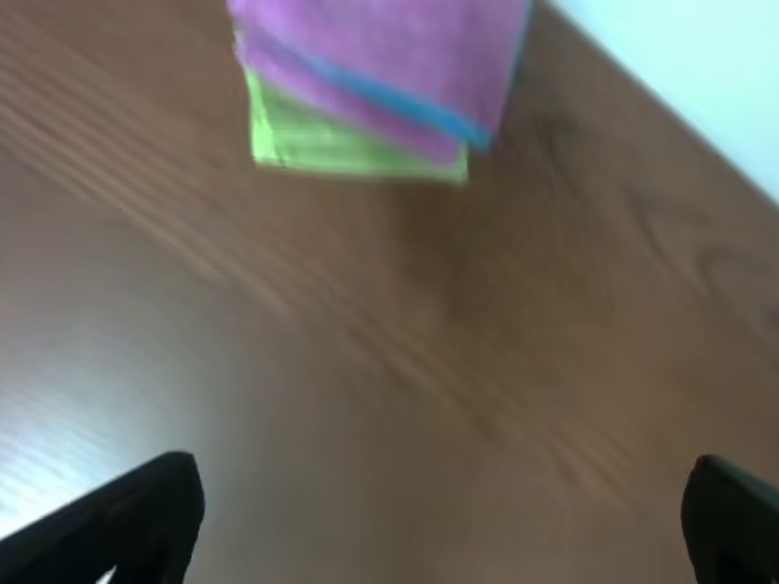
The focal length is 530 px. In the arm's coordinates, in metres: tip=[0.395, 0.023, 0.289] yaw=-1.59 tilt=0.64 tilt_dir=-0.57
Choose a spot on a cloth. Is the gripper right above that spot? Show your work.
Cloth: pixel (301, 140)
Where the gripper would land: (282, 369)
Offset right in the picture ≈ 0.002 m
Offset up in the picture ≈ 0.148 m
Picture right, in the arm's axes = (cos(yaw), sin(yaw)) = (cos(-1.59), sin(-1.59)) = (-0.019, -1.000)
Picture up, in the arm's axes = (-sin(yaw), cos(yaw)) = (1.000, -0.019)
Move = offset right × picture right + offset up × picture up = 0.002 × (-0.019, -1.000) + 0.148 × (1.000, -0.019) = (0.148, -0.005) m
New position = tip + move = (0.395, 0.023) + (0.148, -0.005) = (0.543, 0.018) m
Length of the move = √(0.148² + (-0.005)²) = 0.148 m
Lined up (within 0.02 m)? 0.148 ≥ 0.02, so no
